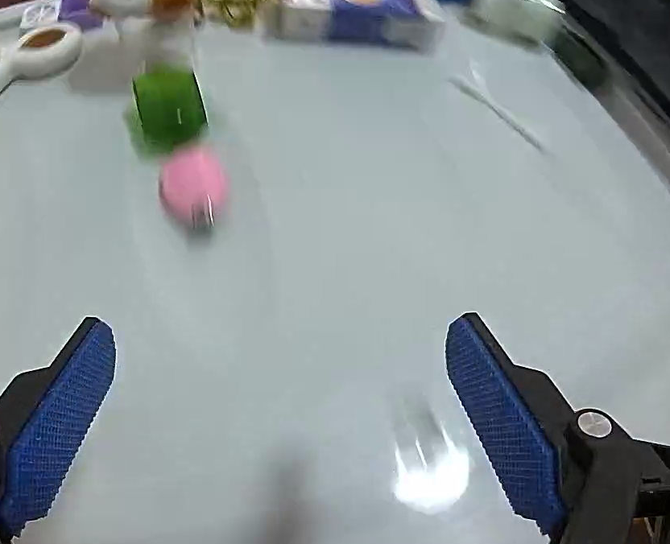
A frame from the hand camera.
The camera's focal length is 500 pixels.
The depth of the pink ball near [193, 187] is 9 inches.
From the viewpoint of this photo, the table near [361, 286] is 9 inches away.
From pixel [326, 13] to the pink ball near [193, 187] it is 6 inches.
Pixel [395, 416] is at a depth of 8 inches.
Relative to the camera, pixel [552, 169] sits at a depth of 12 inches.
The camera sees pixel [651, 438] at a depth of 8 inches.
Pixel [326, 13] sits 12 inches from the camera.
